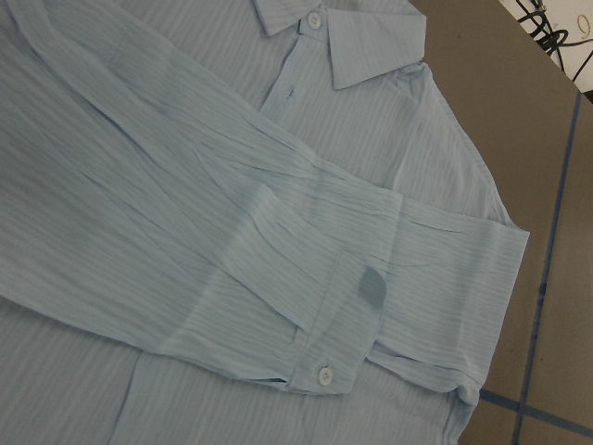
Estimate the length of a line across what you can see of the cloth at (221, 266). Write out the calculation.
Real span: about 16.9 cm
Edges: (190, 360), (271, 122)
Span in pixels = sqrt((271 - 190)^2 + (360 - 122)^2) = 251 px
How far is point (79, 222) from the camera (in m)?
0.240
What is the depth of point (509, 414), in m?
0.434
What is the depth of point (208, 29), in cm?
29.0
